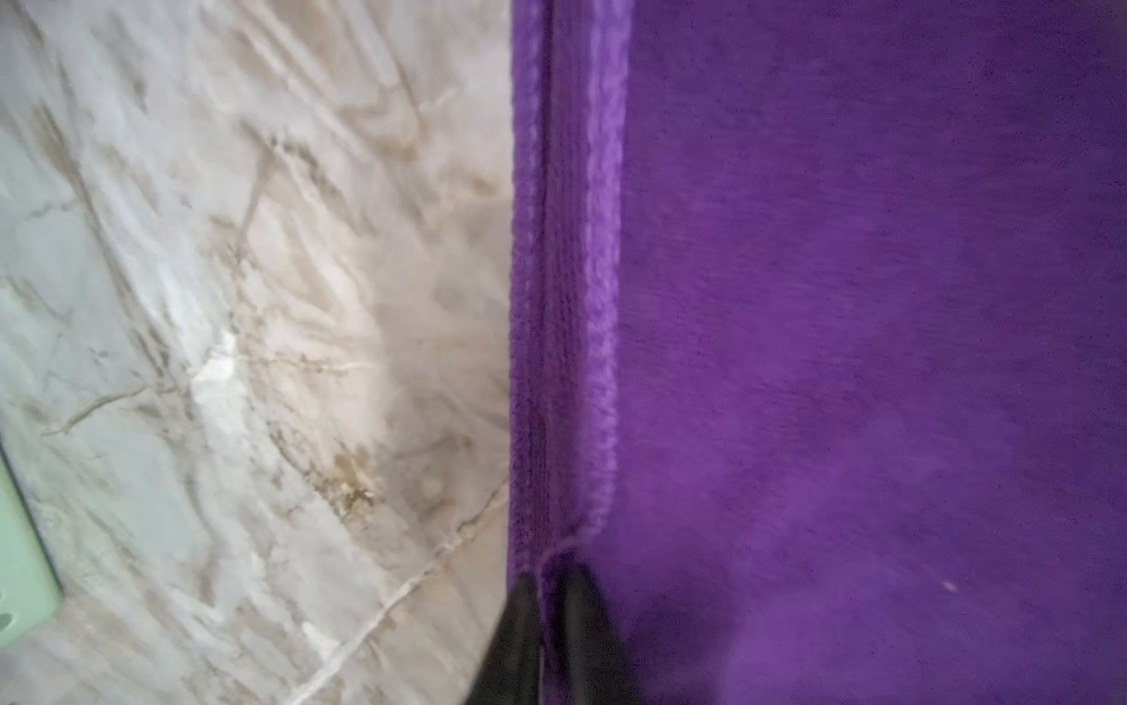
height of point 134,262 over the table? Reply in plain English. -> Measured up from the table, point 134,262 is at 0.0 cm.
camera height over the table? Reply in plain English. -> The lens's height over the table is 8.2 cm.
